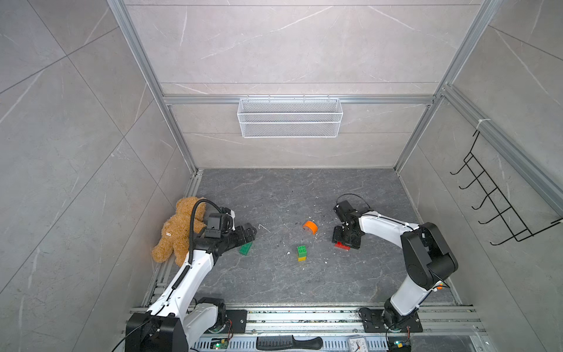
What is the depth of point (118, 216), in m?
0.725
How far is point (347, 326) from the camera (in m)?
0.744
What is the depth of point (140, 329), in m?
0.390
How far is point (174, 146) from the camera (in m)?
1.081
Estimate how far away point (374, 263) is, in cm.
89.3
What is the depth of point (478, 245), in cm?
76.1
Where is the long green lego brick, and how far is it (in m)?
(244, 249), 0.907 m
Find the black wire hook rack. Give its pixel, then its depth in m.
(518, 232), 0.594 m
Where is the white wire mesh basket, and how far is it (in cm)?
(255, 121), 95.6 cm
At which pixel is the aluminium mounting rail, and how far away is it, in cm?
(449, 320), 76.6 cm
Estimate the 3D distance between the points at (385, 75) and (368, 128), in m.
0.256
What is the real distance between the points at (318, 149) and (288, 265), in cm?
63.5
